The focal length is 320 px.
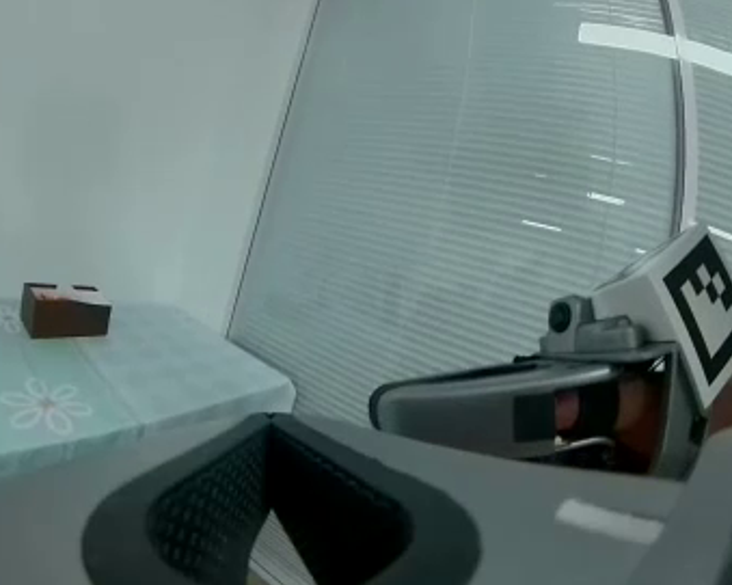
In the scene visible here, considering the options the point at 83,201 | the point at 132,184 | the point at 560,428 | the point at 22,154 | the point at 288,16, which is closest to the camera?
the point at 560,428

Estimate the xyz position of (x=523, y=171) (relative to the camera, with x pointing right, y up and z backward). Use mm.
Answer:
(373, 268, -723)

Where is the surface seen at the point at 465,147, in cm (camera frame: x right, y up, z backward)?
(25.5, 34.6, -77.0)

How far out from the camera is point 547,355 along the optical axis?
0.607ft

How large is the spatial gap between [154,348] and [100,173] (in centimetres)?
54.0

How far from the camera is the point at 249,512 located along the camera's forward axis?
3.44 inches

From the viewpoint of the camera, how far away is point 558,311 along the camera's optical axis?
18.7 centimetres

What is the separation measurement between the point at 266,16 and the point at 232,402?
4.383 feet

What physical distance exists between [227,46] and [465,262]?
3.629 feet

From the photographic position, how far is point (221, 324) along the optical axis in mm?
1006

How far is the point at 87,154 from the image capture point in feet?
2.079

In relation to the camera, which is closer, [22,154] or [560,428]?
[560,428]

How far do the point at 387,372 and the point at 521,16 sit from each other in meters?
1.011

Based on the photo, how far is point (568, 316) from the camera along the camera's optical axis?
0.589 ft

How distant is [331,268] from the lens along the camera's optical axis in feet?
2.908

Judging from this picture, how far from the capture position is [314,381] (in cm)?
89.0

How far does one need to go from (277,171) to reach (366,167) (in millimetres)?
306

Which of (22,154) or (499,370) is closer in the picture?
(499,370)

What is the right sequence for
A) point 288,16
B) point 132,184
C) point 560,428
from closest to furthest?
point 560,428
point 132,184
point 288,16

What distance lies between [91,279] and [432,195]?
39.48 inches

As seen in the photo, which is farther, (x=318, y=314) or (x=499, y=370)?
(x=318, y=314)

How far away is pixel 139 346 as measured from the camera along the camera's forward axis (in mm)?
677

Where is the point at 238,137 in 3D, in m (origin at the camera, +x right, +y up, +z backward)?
(-0.457, 0.588, -1.069)
